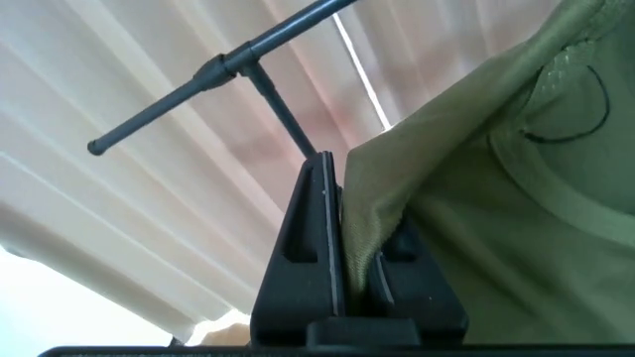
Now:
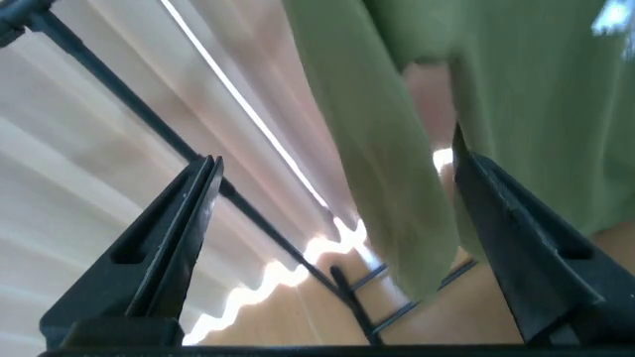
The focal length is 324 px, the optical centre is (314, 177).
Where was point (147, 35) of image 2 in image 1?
[317, 55]
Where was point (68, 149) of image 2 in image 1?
[231, 138]
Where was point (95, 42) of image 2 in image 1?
[273, 56]
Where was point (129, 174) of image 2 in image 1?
[269, 167]
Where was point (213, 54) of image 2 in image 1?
[371, 78]
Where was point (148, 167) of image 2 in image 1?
[286, 164]
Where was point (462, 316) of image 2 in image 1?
out of view
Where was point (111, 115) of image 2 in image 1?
[269, 117]
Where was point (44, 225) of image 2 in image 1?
[199, 190]
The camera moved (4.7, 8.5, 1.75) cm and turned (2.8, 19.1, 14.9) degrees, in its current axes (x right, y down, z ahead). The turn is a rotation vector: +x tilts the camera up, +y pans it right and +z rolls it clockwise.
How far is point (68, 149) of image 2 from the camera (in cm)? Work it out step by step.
In image 1: (231, 138)
Lens distortion: small
Without the rotation = (231, 138) rotated by (-2.8, -19.1, -14.9) degrees = (95, 191)
Parallax in y = 191 - 149 = 42 px
Pixels from centre = 191 - 177 = 14 px
Depth = (focal length * move down - pixels from centre * move ahead) / parallax = (324 * 8.5 - 14 * 1.75) / 42 = (2754 - 24.5) / 42 = 2729.5 / 42 = 65.0 cm
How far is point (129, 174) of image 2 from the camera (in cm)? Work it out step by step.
In image 1: (269, 167)
Lens distortion: small
Without the rotation = (269, 167) rotated by (-2.8, -19.1, -14.9) degrees = (151, 211)
Parallax in y = 211 - 174 = 37 px
Pixels from centre = 211 - 177 = 34 px
Depth = (focal length * move down - pixels from centre * move ahead) / parallax = (324 * 8.5 - 34 * 1.75) / 37 = (2754 - 59.5) / 37 = 2694.5 / 37 = 72.8 cm
